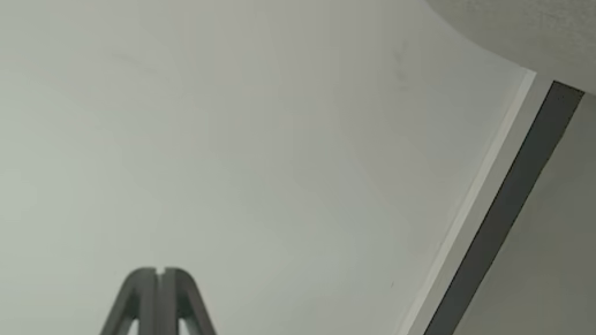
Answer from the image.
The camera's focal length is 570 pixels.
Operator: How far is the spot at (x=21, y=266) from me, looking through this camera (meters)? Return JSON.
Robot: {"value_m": 0.561}
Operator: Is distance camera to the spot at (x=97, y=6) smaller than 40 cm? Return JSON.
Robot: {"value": false}
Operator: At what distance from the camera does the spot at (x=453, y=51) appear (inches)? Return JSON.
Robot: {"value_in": 24.5}
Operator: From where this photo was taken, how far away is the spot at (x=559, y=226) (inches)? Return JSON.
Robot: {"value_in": 26.4}
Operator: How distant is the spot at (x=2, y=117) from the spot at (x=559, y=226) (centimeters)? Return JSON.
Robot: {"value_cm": 59.1}
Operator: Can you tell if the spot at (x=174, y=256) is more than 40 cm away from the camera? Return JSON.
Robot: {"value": true}
